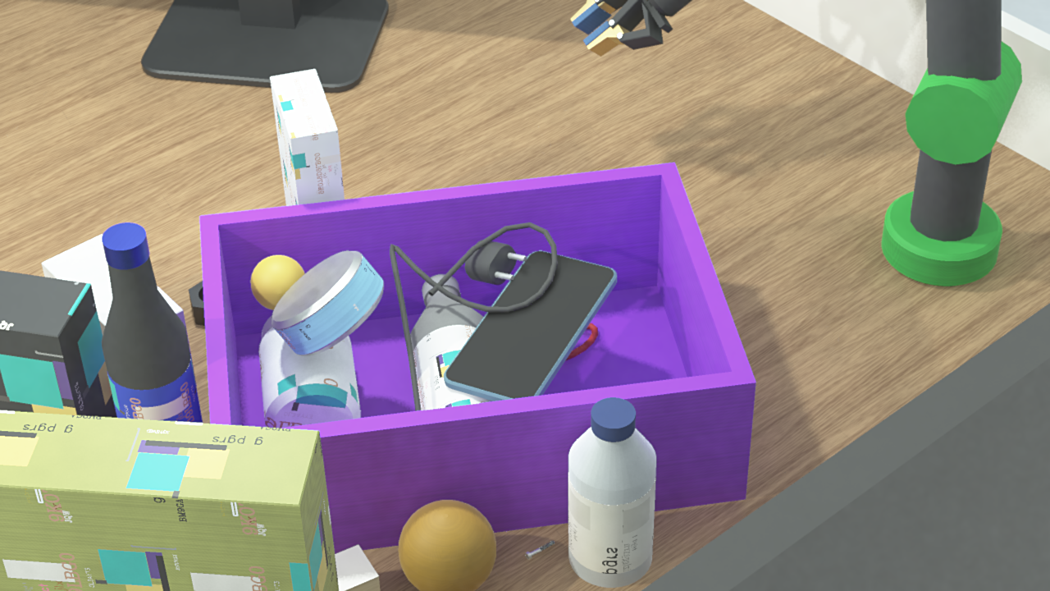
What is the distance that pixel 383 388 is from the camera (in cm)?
149.8

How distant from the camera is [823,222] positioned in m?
1.65

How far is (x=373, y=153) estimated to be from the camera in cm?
173.8

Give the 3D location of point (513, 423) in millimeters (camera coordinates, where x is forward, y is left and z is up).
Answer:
(1315, 8, -89)

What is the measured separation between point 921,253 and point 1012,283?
86mm

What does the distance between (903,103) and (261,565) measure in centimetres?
93.3

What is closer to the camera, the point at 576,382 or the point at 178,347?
the point at 178,347

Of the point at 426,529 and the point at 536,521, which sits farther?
the point at 536,521

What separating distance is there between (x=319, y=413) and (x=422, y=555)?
16.8 cm

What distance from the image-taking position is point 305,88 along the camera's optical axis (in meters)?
1.50

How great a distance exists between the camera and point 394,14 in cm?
191.5

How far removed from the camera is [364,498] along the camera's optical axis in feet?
4.40

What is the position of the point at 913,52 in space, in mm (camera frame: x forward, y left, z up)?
(1769, -363, 227)

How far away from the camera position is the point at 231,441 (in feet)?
3.54

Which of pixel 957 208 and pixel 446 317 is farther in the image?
pixel 957 208

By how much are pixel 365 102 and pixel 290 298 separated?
428 millimetres

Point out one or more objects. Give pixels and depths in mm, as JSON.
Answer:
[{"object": "bottle", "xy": [611, 498], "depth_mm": 1284}]

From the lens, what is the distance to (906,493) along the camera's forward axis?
0.71 meters
